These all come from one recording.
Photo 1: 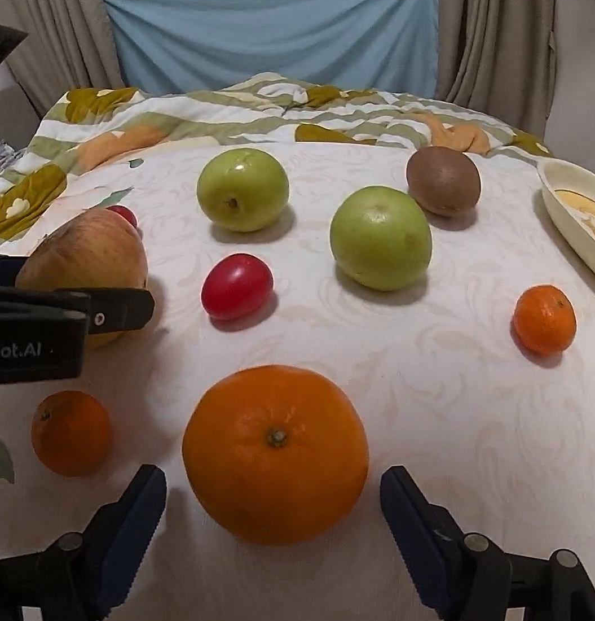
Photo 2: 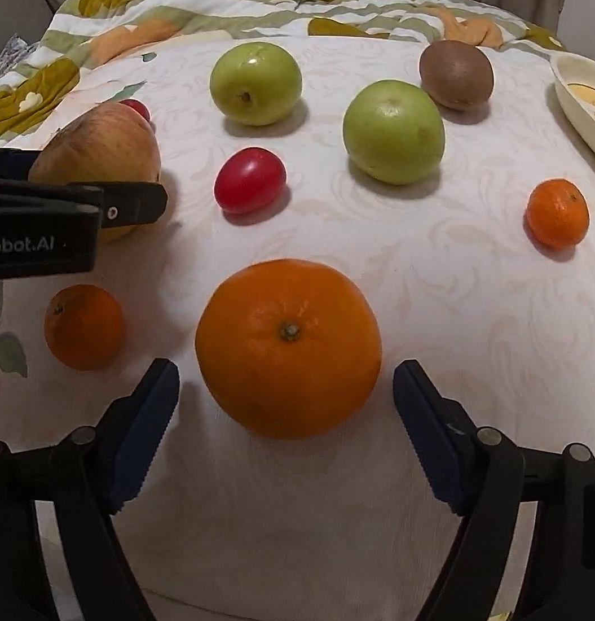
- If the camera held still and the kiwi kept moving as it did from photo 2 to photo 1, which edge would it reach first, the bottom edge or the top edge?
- The bottom edge
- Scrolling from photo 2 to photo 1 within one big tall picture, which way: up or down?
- Up
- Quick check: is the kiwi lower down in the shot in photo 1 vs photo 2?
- Yes
